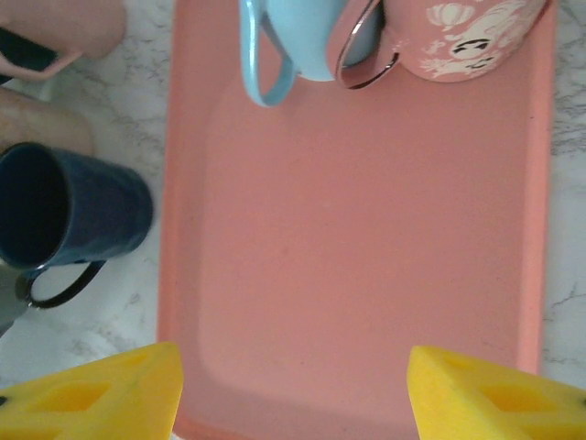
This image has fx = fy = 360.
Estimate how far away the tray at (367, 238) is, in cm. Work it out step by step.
Actual size ~ 27.3 cm
Edge pixels: (162, 212), (546, 226)
Size in the image = sqrt((546 - 162)**2 + (226 - 212)**2) = 384 px
Depth = focal length * actual size / size in the image = 360 * 27.3 / 384 = 25.6 cm
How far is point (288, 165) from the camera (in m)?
0.271
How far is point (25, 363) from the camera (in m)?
0.363
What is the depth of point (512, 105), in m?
0.222
